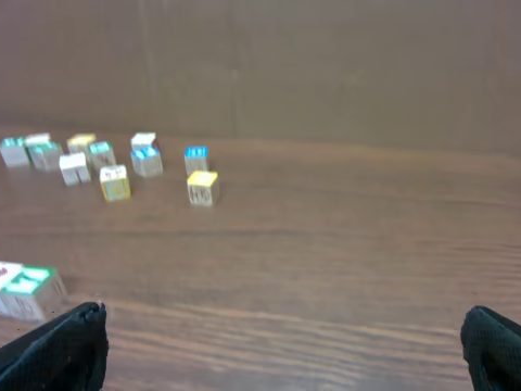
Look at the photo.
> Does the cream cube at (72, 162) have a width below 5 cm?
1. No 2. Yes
2.
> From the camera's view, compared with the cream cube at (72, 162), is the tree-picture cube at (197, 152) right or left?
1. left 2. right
2.
